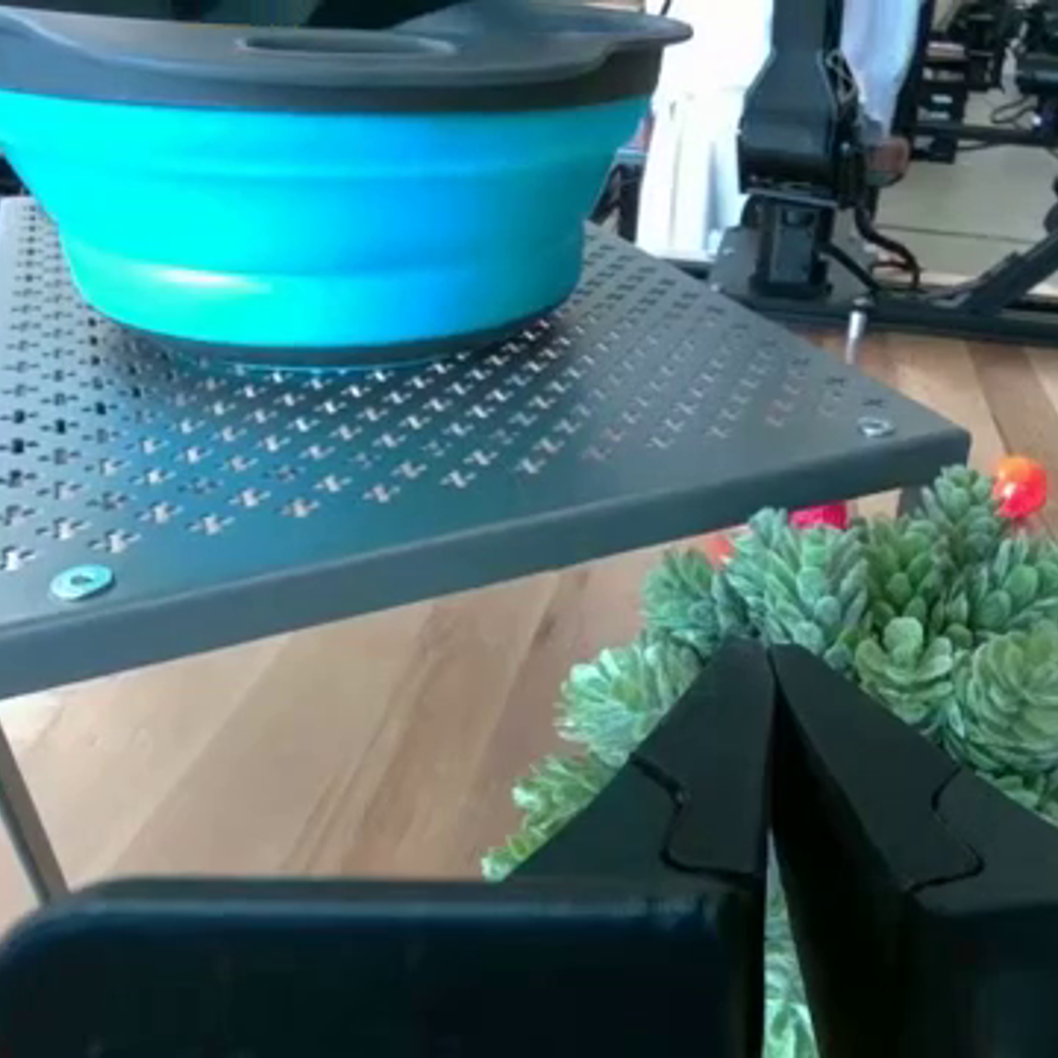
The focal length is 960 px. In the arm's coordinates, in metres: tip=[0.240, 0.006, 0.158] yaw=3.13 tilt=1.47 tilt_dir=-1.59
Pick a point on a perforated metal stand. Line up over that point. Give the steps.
Perforated metal stand: at (409, 442)
Spot straight below the gripper: below the picture
Error right in the picture ≈ -0.073 m
Error up in the picture ≈ 0.125 m
Picture right, in the arm's axes = (cos(yaw), sin(yaw)) = (cos(3.13), sin(3.13)) = (-1.000, 0.012)
Picture up, in the arm's axes = (-sin(yaw), cos(yaw)) = (-0.012, -1.000)
Move = error right × picture right + error up × picture up = -0.073 × (-1.000, 0.012) + 0.125 × (-0.012, -1.000) = (0.071, -0.126) m
Goal = tip + move = (0.240, 0.006) + (0.071, -0.126) = (0.311, -0.120) m
Distance to move = √(0.071² + (-0.126)²) = 0.145 m
Lined up to begin with (within 0.02 m)? 0.145 ≥ 0.02, so no
